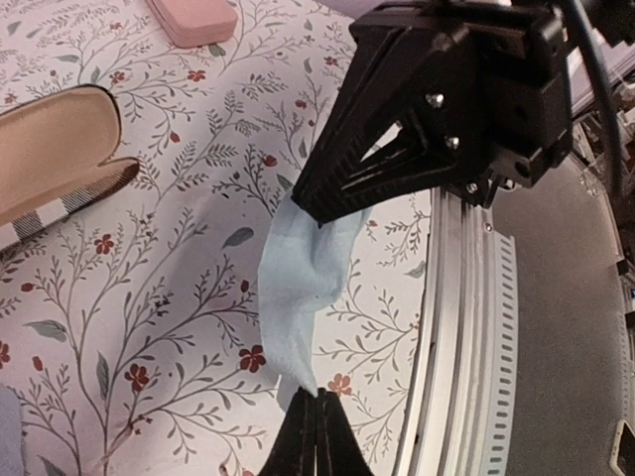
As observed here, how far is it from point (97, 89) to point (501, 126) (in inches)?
9.63

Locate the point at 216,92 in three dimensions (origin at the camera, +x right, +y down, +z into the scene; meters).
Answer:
(-0.089, -0.127, 0.281)

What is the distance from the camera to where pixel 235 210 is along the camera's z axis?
0.241 meters

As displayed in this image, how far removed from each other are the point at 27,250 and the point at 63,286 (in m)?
0.039

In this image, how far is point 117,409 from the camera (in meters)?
0.158

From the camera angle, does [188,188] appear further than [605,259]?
No

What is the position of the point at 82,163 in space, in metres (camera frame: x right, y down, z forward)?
(-0.165, -0.050, 0.199)

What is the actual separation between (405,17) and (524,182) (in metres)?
0.085

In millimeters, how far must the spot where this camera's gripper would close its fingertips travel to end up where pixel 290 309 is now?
37

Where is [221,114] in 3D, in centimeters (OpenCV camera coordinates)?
(-8.0, -10.2, 27.2)

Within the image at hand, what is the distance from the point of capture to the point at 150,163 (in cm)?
23.0

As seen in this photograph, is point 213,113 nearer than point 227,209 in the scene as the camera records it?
No

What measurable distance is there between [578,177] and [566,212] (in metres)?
0.183

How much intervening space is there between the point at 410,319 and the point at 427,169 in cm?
15.8

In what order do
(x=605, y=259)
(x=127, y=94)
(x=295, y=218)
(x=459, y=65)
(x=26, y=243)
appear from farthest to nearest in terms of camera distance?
1. (x=605, y=259)
2. (x=127, y=94)
3. (x=26, y=243)
4. (x=295, y=218)
5. (x=459, y=65)

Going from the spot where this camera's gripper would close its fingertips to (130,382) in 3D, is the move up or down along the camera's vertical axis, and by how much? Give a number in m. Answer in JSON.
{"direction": "down", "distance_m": 0.037}

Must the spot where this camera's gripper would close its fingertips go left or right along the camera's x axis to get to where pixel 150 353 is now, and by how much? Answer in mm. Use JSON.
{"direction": "left", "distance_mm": 100}

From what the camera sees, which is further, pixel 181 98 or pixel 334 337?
pixel 181 98

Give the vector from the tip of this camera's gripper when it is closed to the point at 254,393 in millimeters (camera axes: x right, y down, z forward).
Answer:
(-38, 48, 100)

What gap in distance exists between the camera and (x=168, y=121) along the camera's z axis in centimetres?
25.1

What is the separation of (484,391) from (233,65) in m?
0.387

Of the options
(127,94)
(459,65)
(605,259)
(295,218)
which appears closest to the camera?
(459,65)

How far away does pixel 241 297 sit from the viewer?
0.217 m

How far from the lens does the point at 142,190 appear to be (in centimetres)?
22.0

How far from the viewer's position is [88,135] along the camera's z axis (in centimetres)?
20.2

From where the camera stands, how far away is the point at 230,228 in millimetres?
234

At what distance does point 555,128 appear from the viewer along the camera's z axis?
100 mm
